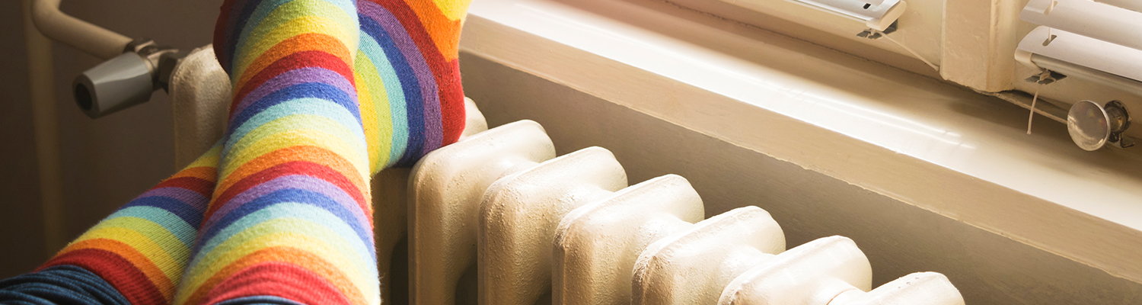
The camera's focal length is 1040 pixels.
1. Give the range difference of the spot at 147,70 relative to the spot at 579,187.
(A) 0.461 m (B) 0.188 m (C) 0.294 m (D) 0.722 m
(B)
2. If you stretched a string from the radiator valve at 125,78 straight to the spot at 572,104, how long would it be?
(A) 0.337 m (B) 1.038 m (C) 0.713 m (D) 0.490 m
(A)
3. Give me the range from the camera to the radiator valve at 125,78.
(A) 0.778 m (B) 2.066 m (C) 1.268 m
(A)
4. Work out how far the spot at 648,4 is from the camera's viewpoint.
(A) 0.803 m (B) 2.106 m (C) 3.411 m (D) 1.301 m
(A)
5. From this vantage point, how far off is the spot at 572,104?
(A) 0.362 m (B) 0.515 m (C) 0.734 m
(C)
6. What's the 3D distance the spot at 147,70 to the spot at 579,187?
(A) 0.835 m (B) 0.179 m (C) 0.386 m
(C)
